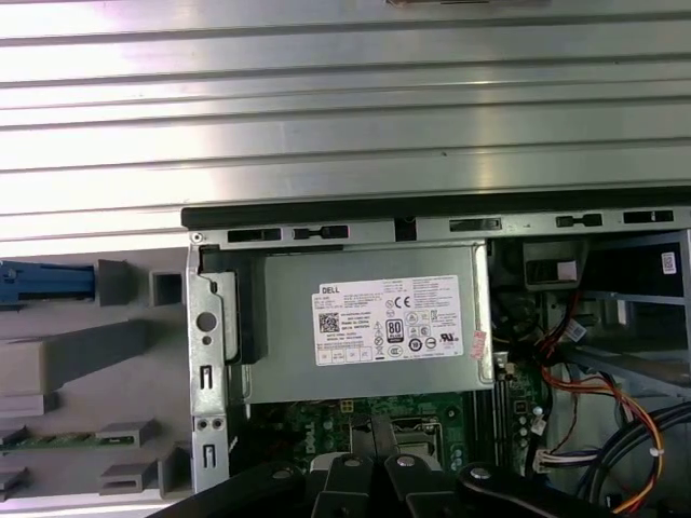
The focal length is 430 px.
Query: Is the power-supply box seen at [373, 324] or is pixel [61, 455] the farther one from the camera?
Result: pixel [61, 455]
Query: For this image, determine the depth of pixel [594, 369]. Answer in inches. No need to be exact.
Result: 13 in
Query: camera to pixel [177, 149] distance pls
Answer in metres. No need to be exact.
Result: 0.38 m
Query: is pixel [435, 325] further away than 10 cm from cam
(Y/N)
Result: Y
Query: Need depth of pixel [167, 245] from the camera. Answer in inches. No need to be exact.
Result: 15 in
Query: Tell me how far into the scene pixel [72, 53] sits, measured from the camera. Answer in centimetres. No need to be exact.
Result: 38 cm
